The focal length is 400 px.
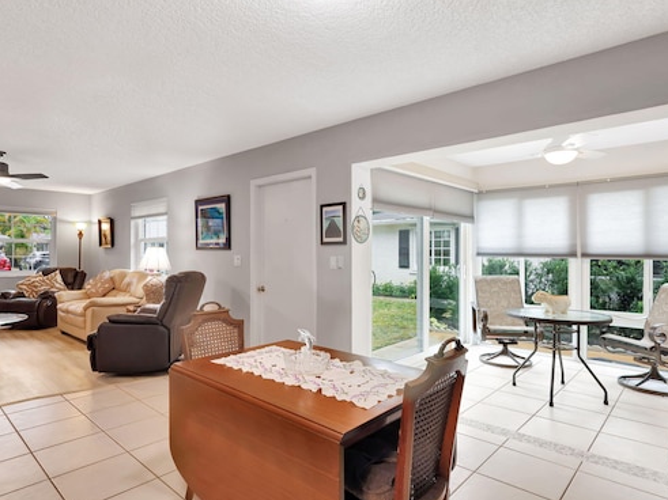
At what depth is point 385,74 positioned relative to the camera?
2.63 metres

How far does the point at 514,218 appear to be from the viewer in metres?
5.32

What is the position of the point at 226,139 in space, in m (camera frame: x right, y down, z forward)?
(-1.10, -1.12, 4.07)

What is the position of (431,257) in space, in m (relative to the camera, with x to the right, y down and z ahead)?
(1.20, 0.09, 5.05)

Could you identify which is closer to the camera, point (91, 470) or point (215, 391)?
point (215, 391)

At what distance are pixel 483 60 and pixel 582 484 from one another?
8.04 feet

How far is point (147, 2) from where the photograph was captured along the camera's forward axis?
1829 millimetres

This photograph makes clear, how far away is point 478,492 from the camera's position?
7.02 ft

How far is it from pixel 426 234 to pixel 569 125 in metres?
2.36

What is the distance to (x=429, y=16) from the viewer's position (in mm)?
2011

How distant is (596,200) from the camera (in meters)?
4.72

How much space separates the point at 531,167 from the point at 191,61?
4.33 metres

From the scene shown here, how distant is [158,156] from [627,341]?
5.37 metres

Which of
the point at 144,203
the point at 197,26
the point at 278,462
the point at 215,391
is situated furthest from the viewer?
the point at 144,203

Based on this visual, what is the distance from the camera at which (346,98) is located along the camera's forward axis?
303 cm

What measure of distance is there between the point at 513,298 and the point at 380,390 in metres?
3.82

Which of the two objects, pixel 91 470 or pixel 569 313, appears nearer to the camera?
pixel 91 470

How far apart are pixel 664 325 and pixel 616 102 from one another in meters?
2.39

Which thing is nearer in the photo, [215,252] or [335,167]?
[335,167]

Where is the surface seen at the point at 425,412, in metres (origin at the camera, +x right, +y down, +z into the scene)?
(0.29, 0.52, 1.30)

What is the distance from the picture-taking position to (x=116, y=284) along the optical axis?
608cm

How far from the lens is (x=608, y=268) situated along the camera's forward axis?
479 cm

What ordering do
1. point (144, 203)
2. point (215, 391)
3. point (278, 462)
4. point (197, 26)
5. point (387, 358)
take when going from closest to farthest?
point (278, 462)
point (215, 391)
point (197, 26)
point (387, 358)
point (144, 203)
